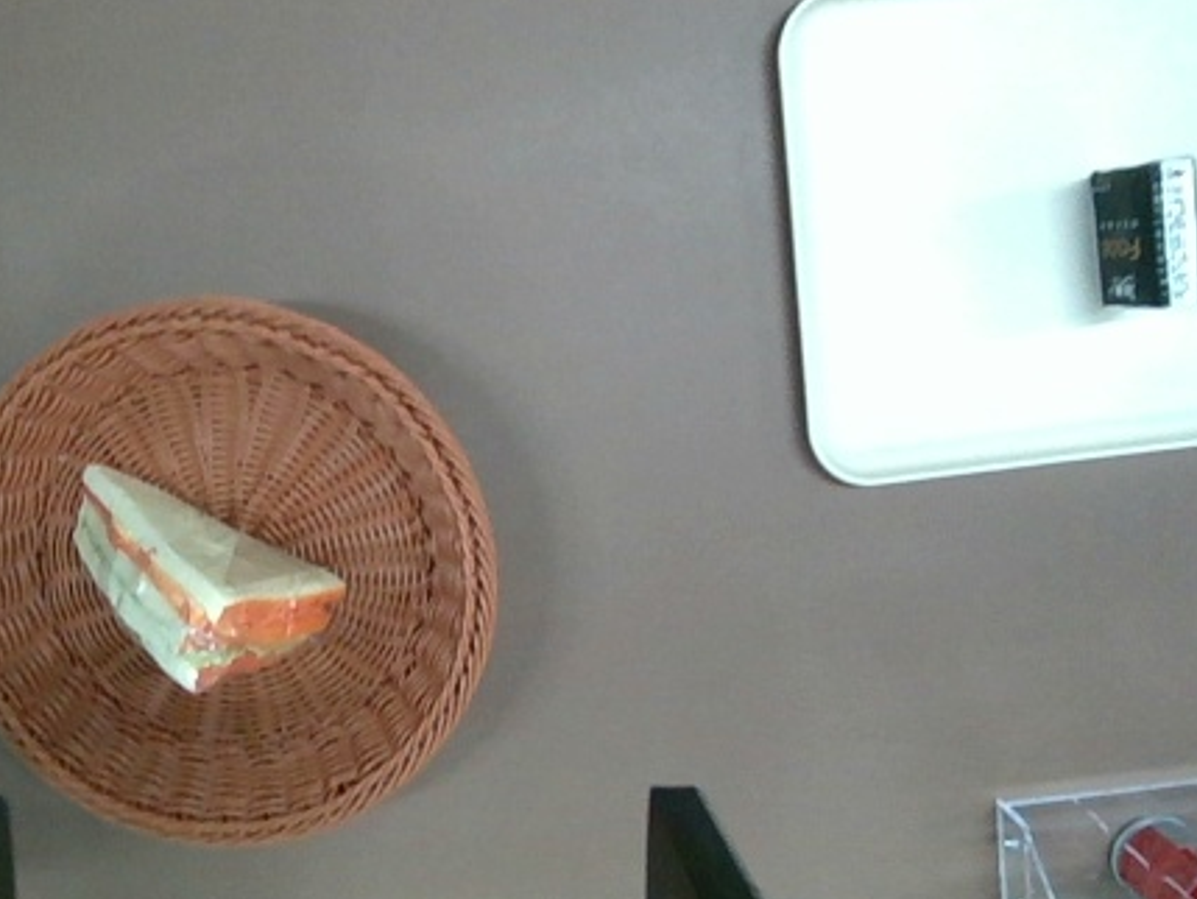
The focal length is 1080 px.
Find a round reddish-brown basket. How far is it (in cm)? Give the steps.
Pixel: (389, 707)
Endpoints: (20, 373), (416, 770)
Span in the image = √((416 − 20)² + (770 − 373)²) = 561 px
Actual span ≈ 28.9 cm
Depth = focal length × actual span ÷ span in the image = 1080 × 28.9 ÷ 561 = 55.6 cm
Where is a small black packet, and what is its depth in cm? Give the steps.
Pixel: (1145, 230)
Endpoints: (1141, 167), (1155, 308)
Span in the image = √((1155 − 1141)² + (308 − 167)²) = 142 px
Actual span ≈ 7.1 cm
Depth = focal length × actual span ÷ span in the image = 1080 × 7.1 ÷ 142 = 54.0 cm
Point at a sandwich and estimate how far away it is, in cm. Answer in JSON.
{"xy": [199, 576], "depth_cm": 49.7}
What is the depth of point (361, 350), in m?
0.538
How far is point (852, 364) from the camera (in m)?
0.594
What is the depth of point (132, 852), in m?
0.644
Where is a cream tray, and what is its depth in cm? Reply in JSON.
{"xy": [975, 316], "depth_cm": 59.0}
